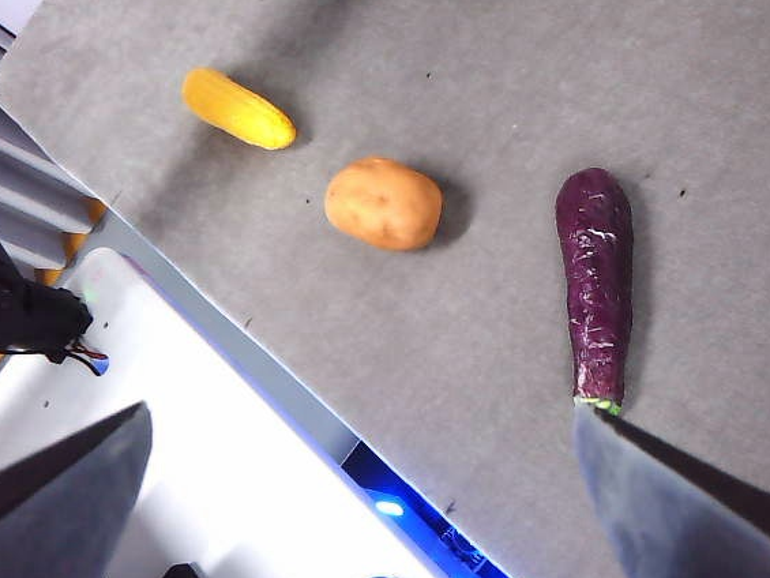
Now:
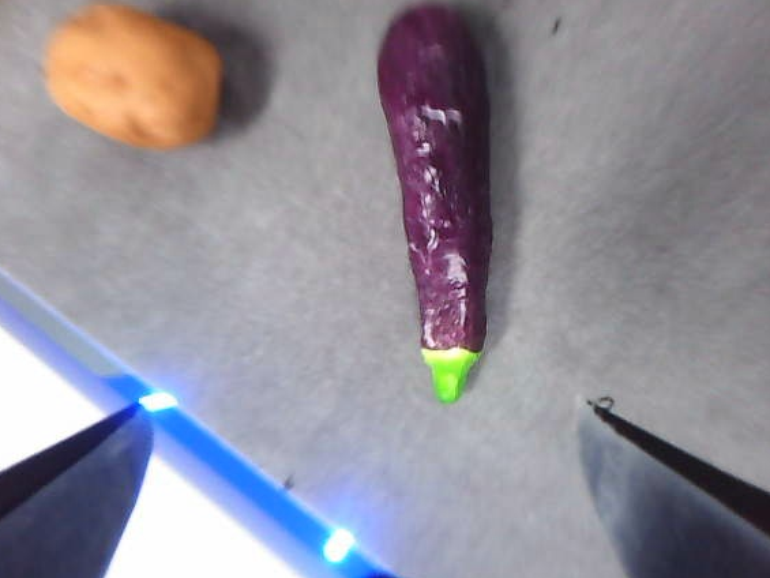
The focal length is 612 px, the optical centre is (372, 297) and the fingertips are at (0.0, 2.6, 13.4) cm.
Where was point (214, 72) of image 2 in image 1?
[439, 203]
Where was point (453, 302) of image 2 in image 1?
[602, 362]
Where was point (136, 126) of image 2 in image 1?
[387, 230]
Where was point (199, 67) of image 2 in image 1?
[433, 197]
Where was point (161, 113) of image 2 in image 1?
[406, 222]
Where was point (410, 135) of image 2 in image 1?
[578, 246]
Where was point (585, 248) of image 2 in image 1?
[702, 341]
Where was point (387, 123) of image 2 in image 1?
[560, 240]
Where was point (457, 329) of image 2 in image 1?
[603, 384]
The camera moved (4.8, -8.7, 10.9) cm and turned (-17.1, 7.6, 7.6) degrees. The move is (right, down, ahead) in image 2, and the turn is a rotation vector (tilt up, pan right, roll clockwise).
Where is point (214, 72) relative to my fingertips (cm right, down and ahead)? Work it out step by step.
In image 1: (439, 203)
Lens distortion: small
Without the rotation = (439, 203) rotated by (17.1, -7.6, -7.6) degrees = (333, -2)
Shift in x = 333 - 214 = 119 px
Pixels from centre = 333 - 372 = -39 px
Depth = (focal length * move right - pixels from centre * move ahead) / shift = (612 * 4.8 - (-39) * 10.9) / 119 = (2937.6 - (-425.1)) / 119 = 3362.7 / 119 = 28.3 cm
Right of the camera = (x - centre x) * depth / focal length = (214 - 372) * 28.3 / 612 = -7.3 cm
Down from the camera = (y - centre y) * depth / focal length = (72 - 297) * 28.3 / 612 = -10.4 cm
From the fingertips = (right, down, depth) - fingertips = (-7.3, -10.4, 28.3) - (0.0, 2.6, 13.4) = (-7.3, -13.0, 14.9) cm
Between the fingers? no
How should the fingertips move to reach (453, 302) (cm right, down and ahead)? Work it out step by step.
In image 1: (602, 362)
Lens distortion: small
Without the rotation = (602, 362) rotated by (17.1, -7.6, -7.6) degrees = (511, 154)
Shift in y = 154 - 302 = -148 px
Pixels from centre = 154 - 297 = -143 px
Depth = (focal length * move down - pixels from centre * move ahead) / shift = (612 * (-8.7) - (-143) * 10.9) / (-148) = (-5324.4 - (-1558.7)) / (-148) = -3765.7 / (-148) = 25.4 cm
Right of the camera = (x - centre x) * depth / focal length = (453 - 372) * 25.4 / 612 = 3.4 cm
Down from the camera = (y - centre y) * depth / focal length = (302 - 297) * 25.4 / 612 = 0.2 cm
From the fingertips = (right, down, depth) - fingertips = (3.4, 0.2, 25.4) - (0.0, 2.6, 13.4) = (3.4, -2.4, 12.0) cm
Between the fingers? no
